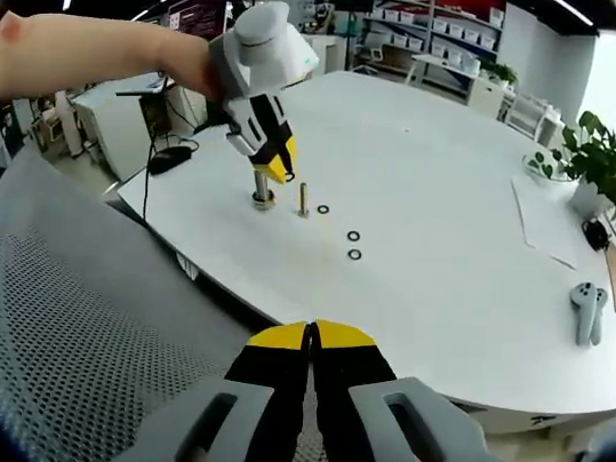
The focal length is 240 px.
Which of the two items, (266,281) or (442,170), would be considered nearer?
(266,281)

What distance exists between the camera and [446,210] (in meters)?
0.389

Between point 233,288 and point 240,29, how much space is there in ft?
0.921

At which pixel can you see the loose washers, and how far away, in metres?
[354, 237], 0.351 metres

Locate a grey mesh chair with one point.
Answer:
(69,331)

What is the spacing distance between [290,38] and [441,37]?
5.440 m

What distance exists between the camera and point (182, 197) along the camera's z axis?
407mm

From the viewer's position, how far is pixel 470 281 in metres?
0.295

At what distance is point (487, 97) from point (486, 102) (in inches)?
2.34

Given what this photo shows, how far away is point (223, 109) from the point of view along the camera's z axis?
190 mm

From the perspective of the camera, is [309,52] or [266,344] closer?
[266,344]

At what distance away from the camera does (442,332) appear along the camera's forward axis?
9.89 inches

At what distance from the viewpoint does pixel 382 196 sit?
0.410 meters

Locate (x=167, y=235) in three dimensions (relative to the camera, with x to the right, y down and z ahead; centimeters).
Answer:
(-23.0, 0.9, 34.8)

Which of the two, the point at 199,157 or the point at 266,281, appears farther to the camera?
the point at 199,157

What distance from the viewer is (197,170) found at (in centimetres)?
46.2

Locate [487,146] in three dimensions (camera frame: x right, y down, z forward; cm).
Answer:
(57.9, -25.7, 58.2)

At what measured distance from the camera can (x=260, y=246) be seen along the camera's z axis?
0.339 m

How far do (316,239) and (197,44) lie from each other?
0.290 m
